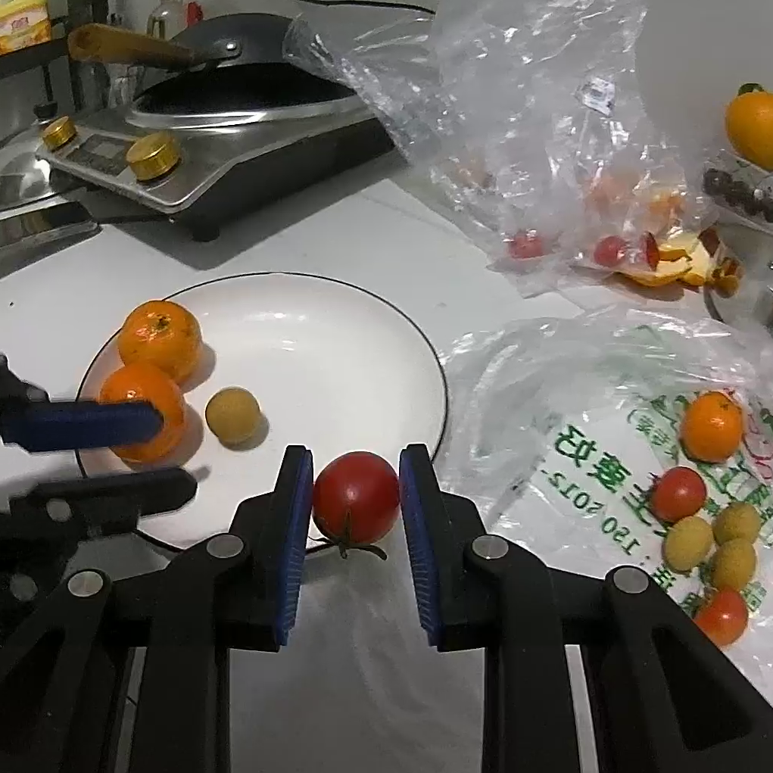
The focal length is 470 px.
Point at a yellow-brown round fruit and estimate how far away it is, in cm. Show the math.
Location: (232, 412)
Edges: (214, 394), (252, 435)
Apparent size = √((252 - 214)² + (435 - 394)²) = 56 px
Actual size ≈ 2.5 cm
Depth = focal length · actual size / apparent size = 470 · 2.5 / 56 = 21.0 cm
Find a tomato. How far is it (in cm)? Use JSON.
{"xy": [678, 494], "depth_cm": 17.2}
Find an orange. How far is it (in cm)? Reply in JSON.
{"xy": [161, 334], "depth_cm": 21.5}
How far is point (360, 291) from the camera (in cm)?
26.7
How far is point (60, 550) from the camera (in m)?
0.091
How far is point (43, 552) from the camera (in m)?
0.087
